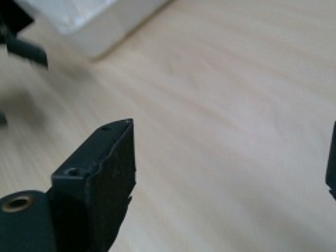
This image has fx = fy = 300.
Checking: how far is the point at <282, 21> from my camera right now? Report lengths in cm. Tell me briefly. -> From the lens, the point at <282, 21> is about 27.7 cm away.
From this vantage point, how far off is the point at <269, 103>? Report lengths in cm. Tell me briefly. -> From where the picture was taken, the point at <269, 103> is about 22.9 cm away.
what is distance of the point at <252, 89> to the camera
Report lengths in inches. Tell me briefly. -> The point at <252, 89> lies at roughly 9.6 in from the camera.
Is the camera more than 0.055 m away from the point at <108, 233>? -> Yep.
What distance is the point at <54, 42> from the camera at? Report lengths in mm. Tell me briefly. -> The z-distance from the camera to the point at <54, 42> is 453 mm.
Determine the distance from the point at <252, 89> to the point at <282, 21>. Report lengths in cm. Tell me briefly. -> A string stretched from the point at <252, 89> to the point at <282, 21> would measure 8.9 cm.
